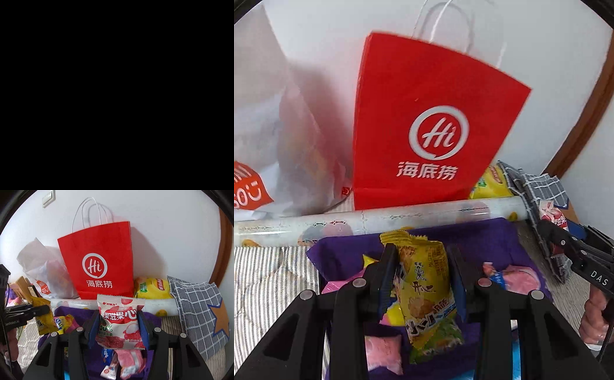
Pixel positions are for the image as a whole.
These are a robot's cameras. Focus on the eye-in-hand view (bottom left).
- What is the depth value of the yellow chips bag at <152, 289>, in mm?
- Close to 310 millimeters.
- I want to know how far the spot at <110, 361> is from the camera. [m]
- Roughly 0.148 meters.
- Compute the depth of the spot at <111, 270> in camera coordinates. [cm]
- About 25.2 centimeters.
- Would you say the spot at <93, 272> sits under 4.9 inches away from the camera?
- No.
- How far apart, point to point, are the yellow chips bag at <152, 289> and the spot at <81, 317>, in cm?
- 27.2 centimeters
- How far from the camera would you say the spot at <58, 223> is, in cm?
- 23.7 centimeters.
